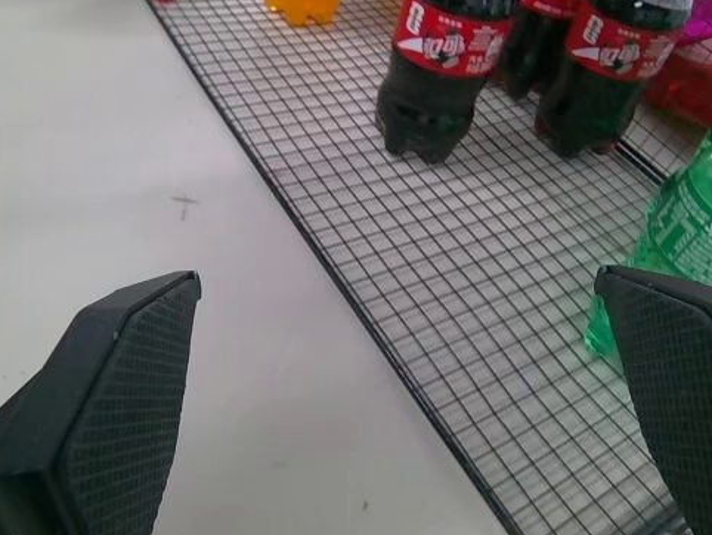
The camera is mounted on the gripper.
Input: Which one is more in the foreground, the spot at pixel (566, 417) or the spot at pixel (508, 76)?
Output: the spot at pixel (566, 417)
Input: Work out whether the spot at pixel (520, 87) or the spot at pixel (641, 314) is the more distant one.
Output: the spot at pixel (520, 87)
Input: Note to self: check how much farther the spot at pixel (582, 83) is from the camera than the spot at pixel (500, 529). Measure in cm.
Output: roughly 14.6 cm
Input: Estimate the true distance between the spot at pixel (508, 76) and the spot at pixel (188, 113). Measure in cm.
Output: roughly 23.9 cm
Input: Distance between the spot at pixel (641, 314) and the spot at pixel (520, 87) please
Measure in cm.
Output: roughly 38.9 cm
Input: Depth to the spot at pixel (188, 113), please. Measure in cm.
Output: roughly 36.0 cm
